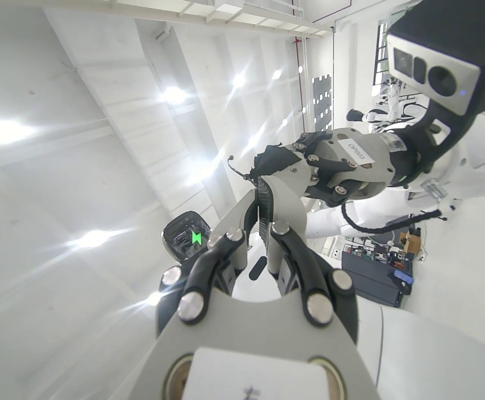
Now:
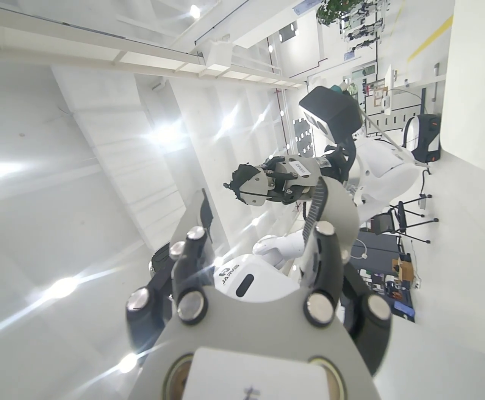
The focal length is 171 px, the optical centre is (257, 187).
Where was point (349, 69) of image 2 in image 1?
[389, 10]
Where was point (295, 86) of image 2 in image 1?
[318, 33]
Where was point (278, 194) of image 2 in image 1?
[322, 193]
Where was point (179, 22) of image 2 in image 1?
out of view
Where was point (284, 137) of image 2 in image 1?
[301, 99]
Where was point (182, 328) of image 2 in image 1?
on the gripper
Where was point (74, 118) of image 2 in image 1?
[78, 74]
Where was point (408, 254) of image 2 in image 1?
[418, 229]
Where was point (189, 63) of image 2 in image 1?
[195, 3]
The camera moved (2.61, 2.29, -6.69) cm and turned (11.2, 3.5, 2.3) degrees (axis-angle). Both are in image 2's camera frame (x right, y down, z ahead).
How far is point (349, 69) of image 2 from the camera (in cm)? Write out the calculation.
Same point in image 1: (389, 10)
Lens distortion: small
With the camera's turn undone = (389, 10) rotated by (-11.2, -3.5, -2.3) degrees = (350, 69)
Disparity in x = 350 - 349 = 1 px, too small to triangulate
Estimated depth ≈ 560.7 cm
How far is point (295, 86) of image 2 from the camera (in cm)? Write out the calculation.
Same point in image 1: (318, 33)
Lens distortion: small
With the camera's turn undone = (318, 33) rotated by (-11.2, -3.5, -2.3) degrees = (294, 85)
Disparity in x = 294 - 295 = -1 px, too small to triangulate
Estimated depth ≈ 648.7 cm
